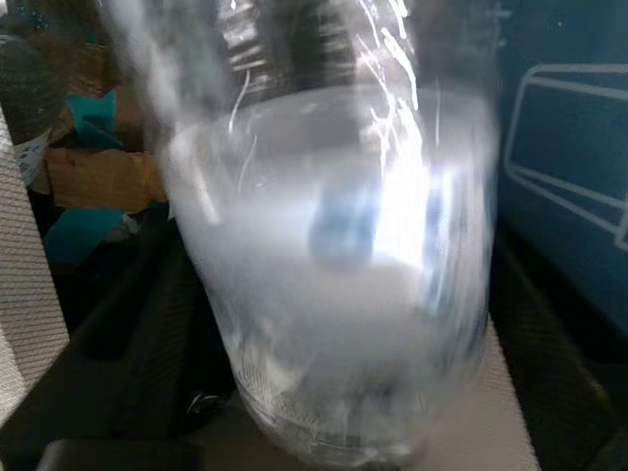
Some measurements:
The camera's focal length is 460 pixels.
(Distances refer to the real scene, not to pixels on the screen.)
The distance from point (0, 222) to point (34, 349) is 4.5 centimeters.
In camera coordinates, point (15, 353) has a depth of 13.3 centimeters.
Relative to the camera, point (0, 222) sits at a depth of 11.6 centimeters.
Point (4, 159) is at a depth of 11.2 centimeters.
Point (34, 349) has a depth from the camera of 13.8 centimeters.
The camera sees point (22, 360) at a depth of 13.6 centimeters.
distance from point (44, 300) to point (22, 360) is roughly 2.1 centimeters
